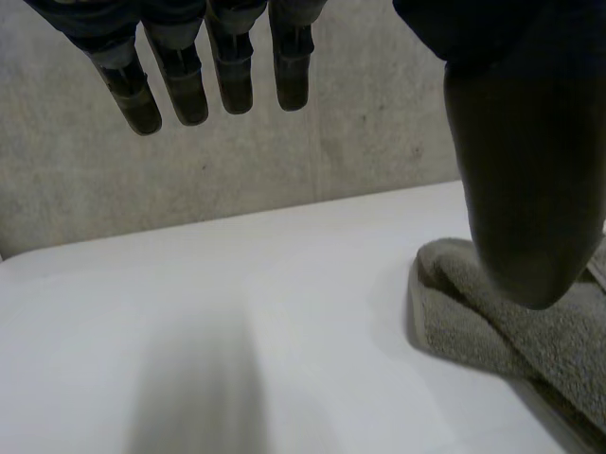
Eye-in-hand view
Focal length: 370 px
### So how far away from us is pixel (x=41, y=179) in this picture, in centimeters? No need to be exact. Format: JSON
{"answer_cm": 61}

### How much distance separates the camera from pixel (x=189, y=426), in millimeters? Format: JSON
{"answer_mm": 269}

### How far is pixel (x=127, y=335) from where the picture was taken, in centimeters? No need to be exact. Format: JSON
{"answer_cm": 38}

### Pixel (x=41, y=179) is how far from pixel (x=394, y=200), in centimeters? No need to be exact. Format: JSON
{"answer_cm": 62}

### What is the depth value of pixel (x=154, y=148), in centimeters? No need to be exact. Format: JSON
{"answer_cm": 64}

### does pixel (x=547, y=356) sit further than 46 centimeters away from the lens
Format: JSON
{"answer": false}

